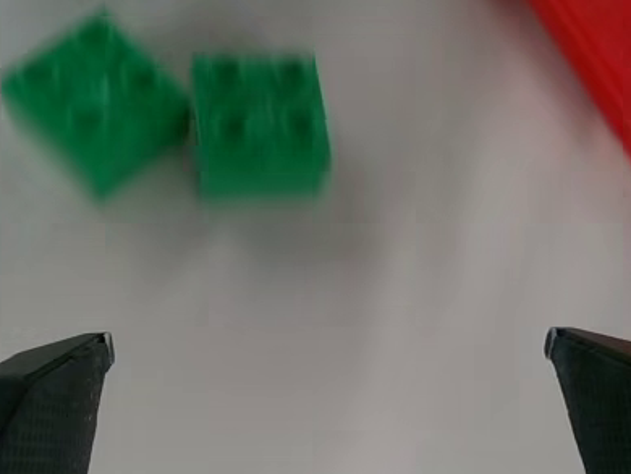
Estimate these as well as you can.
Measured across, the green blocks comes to 3.2 cm.
